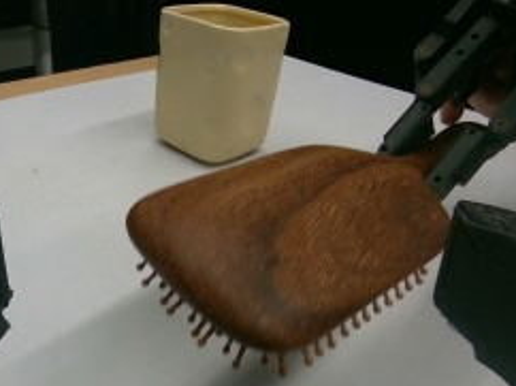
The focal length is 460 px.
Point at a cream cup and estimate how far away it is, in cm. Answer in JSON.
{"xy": [222, 82], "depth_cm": 34.1}
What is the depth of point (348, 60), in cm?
94.9
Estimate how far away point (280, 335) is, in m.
0.132
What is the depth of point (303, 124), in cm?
48.8
